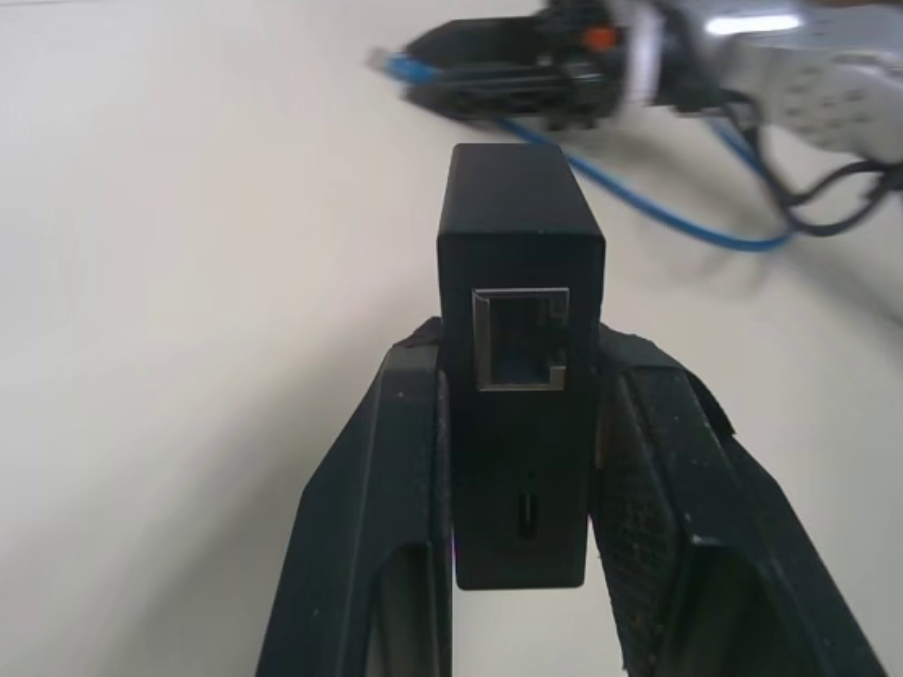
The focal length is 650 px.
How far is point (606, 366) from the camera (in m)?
0.082
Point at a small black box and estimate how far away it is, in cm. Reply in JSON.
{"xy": [519, 334], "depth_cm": 7.5}
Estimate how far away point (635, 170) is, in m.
0.347
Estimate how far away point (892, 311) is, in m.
0.352
